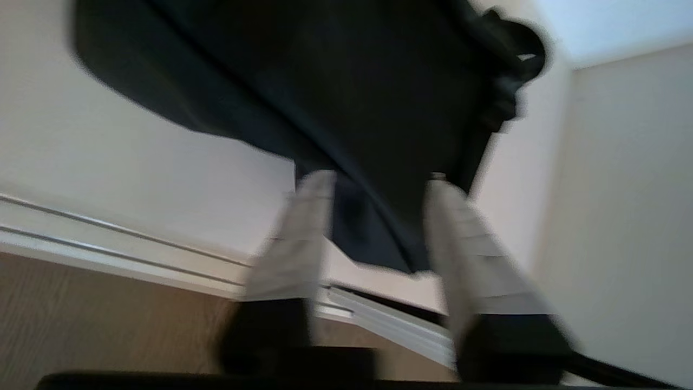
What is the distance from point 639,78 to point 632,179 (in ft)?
0.59

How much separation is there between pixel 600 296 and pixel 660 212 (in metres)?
0.14

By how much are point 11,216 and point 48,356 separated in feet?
0.82

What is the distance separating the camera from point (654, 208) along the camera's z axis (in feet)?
1.58

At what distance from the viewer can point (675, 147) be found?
49.0 centimetres

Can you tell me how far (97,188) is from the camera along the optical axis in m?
0.56

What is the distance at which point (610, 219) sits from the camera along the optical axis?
1.689 feet

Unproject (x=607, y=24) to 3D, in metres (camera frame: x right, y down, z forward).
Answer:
(0.404, -0.271, 0.541)

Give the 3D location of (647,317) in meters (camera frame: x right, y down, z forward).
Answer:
(0.381, 0.150, 0.442)

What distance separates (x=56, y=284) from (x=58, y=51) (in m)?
0.38

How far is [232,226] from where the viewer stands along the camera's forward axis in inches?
27.84

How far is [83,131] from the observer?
1.796ft

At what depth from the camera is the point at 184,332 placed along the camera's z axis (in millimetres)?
719

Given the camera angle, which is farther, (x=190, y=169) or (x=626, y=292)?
(x=190, y=169)

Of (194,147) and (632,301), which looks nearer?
(632,301)

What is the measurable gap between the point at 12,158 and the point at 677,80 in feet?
3.22

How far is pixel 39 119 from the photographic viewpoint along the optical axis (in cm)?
51.4

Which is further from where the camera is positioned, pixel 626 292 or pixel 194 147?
pixel 194 147

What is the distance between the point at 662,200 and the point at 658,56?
0.819ft

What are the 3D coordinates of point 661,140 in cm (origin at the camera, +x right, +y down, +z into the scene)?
(45.7, -8.6, 50.7)

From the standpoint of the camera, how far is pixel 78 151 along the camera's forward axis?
545mm
